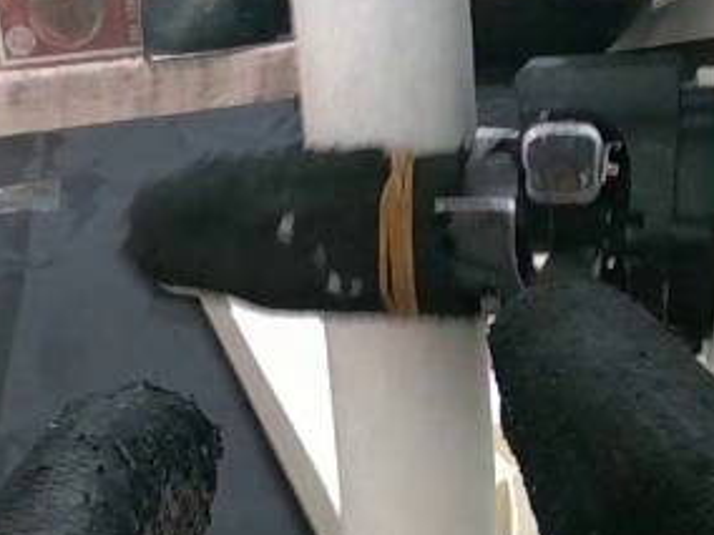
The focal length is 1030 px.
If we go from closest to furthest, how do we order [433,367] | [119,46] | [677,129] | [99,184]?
1. [677,129]
2. [433,367]
3. [99,184]
4. [119,46]

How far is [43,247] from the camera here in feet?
1.91

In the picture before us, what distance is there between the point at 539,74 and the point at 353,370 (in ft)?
0.22

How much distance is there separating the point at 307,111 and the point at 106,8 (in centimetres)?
98.8

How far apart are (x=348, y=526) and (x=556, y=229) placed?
0.311 ft

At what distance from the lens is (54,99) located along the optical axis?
1.10 meters

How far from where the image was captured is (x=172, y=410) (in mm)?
94

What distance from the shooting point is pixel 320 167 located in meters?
0.18

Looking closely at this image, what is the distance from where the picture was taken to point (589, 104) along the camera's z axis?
0.17m

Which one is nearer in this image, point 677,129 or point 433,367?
point 677,129

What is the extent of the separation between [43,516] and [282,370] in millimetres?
293

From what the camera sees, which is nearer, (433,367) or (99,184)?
(433,367)

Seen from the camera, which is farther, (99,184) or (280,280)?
(99,184)

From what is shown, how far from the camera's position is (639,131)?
0.550ft

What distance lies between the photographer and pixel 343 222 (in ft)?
0.58

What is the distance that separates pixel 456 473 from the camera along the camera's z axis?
0.21 meters

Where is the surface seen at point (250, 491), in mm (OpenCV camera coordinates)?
(-36, 76, 341)

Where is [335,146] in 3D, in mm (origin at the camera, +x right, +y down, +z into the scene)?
(-4, -22, 190)

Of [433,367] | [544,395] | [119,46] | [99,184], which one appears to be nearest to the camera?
[544,395]

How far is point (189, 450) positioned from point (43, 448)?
0.055 feet

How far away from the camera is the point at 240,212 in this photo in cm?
18.3

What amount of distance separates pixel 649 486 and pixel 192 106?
1103mm

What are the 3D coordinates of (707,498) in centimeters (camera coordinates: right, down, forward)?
(2.2, 1.4, 6.4)
